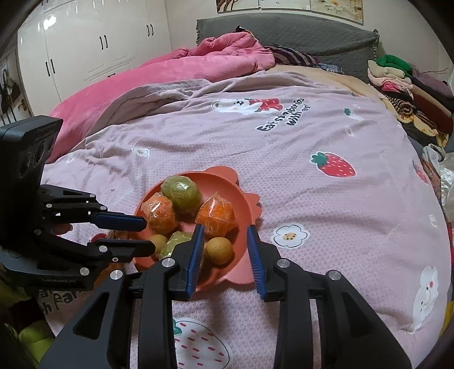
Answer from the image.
Question: How much distance separates the camera from the orange-red plate?
Answer: 21.4 cm

Question: Estimate the camera's range to the small brown round fruit located at x=220, y=250.
Answer: 14.5 cm

Question: Not the length, the width: how wide is the small brown round fruit located at x=220, y=250?
Answer: 2.4 cm

